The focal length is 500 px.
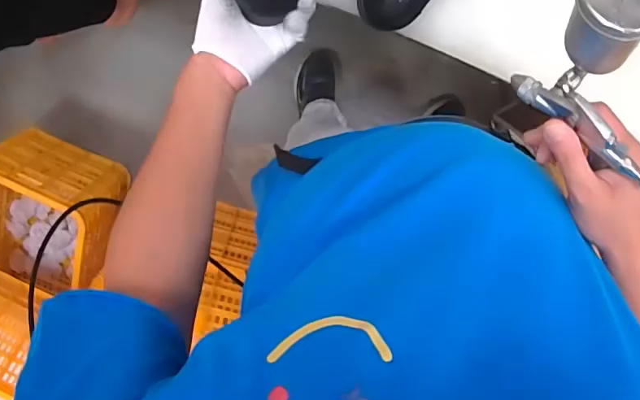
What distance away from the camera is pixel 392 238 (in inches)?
11.11

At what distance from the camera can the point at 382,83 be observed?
51.51 inches

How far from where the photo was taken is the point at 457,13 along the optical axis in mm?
559

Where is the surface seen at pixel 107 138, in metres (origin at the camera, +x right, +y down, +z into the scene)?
(-0.714, -0.193, 1.539)

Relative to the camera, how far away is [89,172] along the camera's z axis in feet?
3.905

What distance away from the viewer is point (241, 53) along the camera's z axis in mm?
469

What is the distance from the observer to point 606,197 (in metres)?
0.322

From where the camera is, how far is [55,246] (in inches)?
50.07

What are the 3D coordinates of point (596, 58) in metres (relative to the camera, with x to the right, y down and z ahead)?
(0.185, -0.100, 0.294)

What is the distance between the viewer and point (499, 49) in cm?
56.8

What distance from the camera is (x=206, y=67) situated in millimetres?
461
